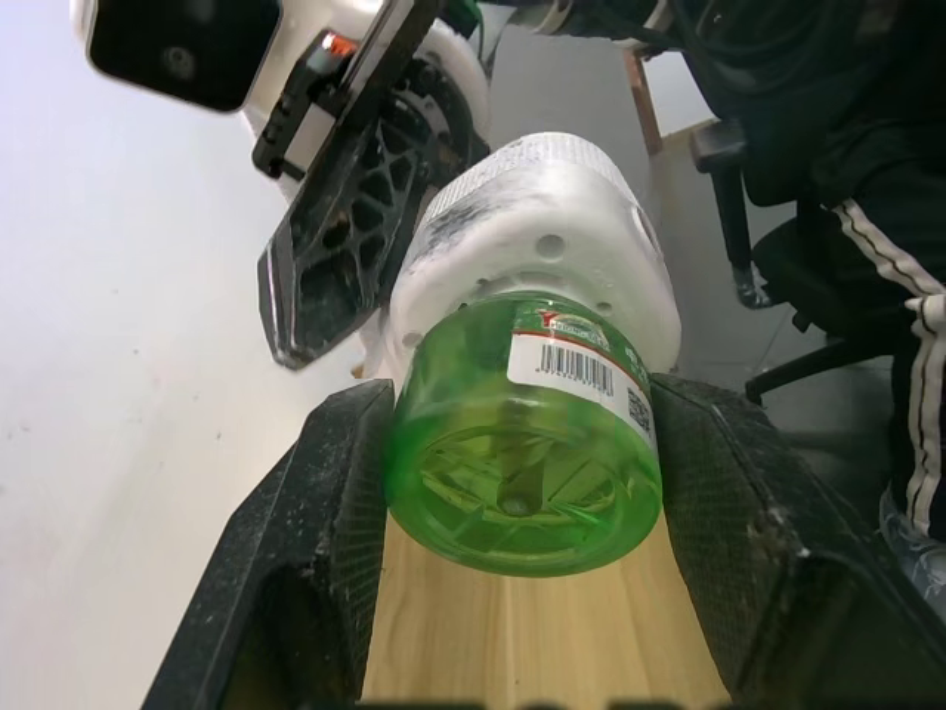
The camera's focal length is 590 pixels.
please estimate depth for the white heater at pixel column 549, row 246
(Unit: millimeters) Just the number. 102
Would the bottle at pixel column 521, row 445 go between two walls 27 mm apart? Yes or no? no
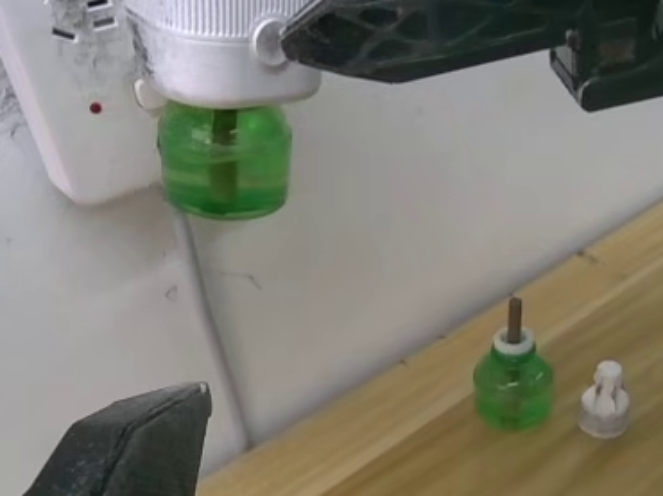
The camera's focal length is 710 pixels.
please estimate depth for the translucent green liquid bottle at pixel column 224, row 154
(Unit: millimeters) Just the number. 207
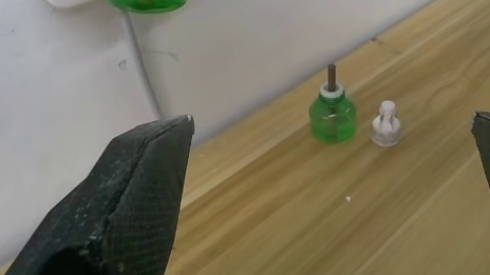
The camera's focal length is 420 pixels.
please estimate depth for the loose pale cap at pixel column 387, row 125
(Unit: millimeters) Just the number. 371
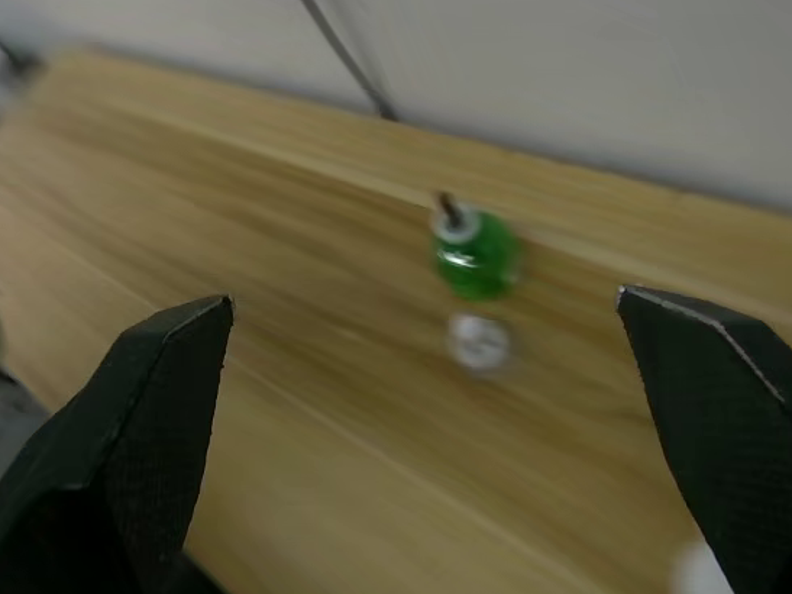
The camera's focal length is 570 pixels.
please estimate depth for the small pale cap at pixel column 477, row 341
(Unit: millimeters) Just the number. 290
